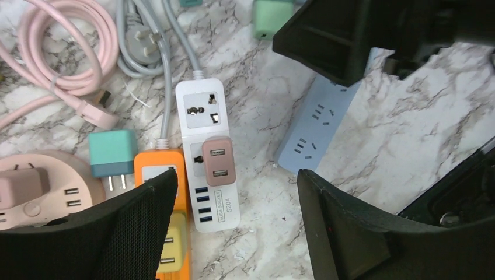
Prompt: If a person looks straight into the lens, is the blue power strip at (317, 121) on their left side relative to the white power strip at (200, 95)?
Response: yes

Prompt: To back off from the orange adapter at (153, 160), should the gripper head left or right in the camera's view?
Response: right

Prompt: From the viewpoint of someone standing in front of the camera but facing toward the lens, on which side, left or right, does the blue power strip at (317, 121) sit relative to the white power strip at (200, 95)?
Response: left

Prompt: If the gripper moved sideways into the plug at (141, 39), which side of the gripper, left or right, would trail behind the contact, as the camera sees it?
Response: right

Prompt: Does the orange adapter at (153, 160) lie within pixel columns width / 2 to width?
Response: no

